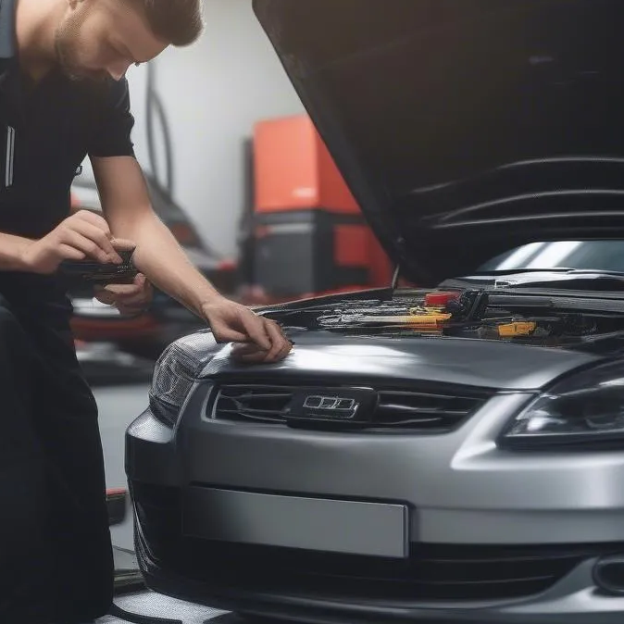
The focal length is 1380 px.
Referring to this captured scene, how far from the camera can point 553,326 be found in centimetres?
258

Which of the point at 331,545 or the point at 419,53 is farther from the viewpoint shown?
the point at 419,53

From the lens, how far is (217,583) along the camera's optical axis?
2.39 metres

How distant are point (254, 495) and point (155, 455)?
0.99ft

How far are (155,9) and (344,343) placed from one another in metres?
0.67

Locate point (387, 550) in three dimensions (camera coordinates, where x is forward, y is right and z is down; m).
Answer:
(2.15, 0.12, 0.37)

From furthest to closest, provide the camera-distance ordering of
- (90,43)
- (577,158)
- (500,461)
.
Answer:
(577,158), (90,43), (500,461)

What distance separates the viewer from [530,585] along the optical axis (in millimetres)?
2108

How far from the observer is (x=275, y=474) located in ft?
7.44

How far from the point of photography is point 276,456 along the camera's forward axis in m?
2.27

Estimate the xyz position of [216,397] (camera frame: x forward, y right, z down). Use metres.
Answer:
(2.49, -0.17, 0.15)

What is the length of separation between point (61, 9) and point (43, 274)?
1.62 feet

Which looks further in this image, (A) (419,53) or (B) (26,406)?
(A) (419,53)

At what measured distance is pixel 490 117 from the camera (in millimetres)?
3097

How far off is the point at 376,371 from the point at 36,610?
73 cm

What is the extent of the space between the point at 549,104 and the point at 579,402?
1.04 metres

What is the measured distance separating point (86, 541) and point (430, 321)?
0.82 m

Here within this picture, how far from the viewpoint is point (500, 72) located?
298 centimetres

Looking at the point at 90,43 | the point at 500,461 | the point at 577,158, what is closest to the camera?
the point at 500,461

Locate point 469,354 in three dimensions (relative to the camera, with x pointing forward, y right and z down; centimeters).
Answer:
(228, 26, 7)

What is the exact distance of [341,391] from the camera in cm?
229

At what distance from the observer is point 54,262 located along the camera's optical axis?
7.82 ft

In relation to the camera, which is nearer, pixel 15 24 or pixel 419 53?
pixel 15 24
